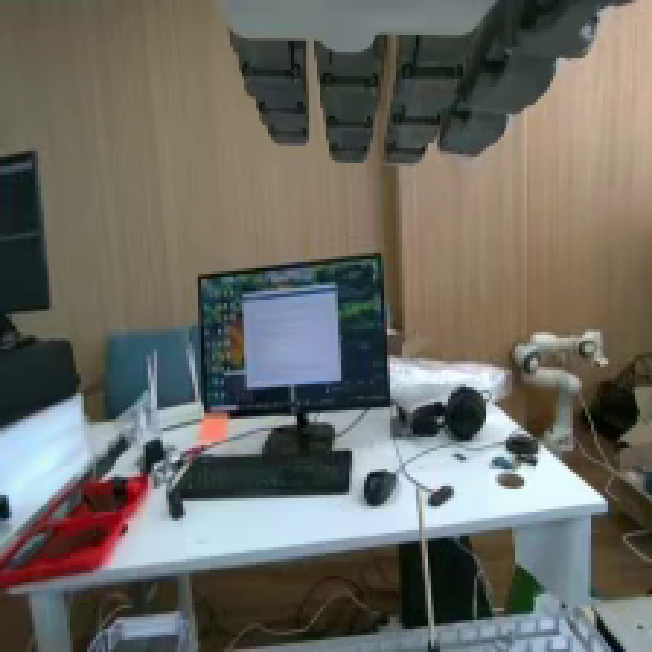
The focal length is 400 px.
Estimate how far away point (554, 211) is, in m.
2.64
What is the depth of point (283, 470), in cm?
103.1
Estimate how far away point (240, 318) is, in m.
1.18
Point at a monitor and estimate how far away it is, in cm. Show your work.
Location: (295, 336)
Edges: (201, 358), (387, 348)
Apparent span = √((387 − 201)² + (358 − 348)²) = 186 px
True span ≈ 55.3 cm
Depth = focal length × true span / apparent span = 400 × 55.3 / 186 = 118.9 cm
